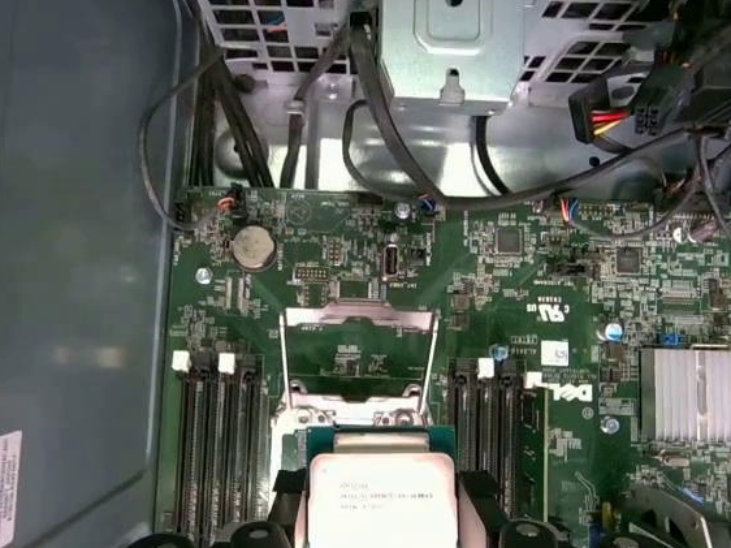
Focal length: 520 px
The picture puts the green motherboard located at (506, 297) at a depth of 24.8 centimetres.
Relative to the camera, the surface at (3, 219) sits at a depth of 12.0 centimetres.
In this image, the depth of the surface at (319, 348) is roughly 24.3 centimetres.
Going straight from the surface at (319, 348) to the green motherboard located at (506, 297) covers 9.3 centimetres.
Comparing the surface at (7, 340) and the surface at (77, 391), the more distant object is the surface at (77, 391).
